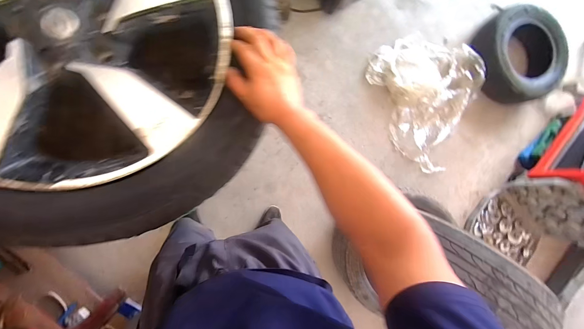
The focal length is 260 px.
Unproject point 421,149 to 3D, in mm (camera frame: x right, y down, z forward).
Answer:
(756, -86, 1493)

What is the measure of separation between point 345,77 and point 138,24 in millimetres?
1184

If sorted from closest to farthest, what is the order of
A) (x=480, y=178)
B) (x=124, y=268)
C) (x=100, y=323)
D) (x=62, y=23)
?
(x=62, y=23)
(x=100, y=323)
(x=124, y=268)
(x=480, y=178)

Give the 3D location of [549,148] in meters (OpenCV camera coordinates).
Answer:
(1.535, -0.095, 1.526)

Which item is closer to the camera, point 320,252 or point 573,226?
point 320,252

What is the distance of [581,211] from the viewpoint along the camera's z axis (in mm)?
1345

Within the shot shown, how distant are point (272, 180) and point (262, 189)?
0.239 ft

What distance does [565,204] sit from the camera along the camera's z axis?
1393 mm

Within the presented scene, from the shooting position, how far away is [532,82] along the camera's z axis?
4.985 ft

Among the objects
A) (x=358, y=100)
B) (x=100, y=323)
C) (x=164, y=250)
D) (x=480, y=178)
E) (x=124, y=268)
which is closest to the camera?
(x=164, y=250)

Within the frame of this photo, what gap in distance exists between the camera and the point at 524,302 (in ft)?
2.414

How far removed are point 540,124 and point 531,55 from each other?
460 mm

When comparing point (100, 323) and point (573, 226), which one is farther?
point (573, 226)

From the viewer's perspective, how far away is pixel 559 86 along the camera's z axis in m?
1.710

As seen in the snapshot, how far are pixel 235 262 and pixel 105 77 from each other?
0.399m

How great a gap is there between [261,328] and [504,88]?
1.823 m

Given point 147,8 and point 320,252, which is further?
point 320,252

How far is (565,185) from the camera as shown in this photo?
1.291 metres

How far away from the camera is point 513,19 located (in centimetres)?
149.5

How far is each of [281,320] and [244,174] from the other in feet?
3.636

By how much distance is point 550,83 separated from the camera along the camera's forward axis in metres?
1.508

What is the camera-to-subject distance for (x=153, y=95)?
395 millimetres

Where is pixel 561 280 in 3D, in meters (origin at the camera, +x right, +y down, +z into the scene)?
(1.743, 0.752, 1.659)
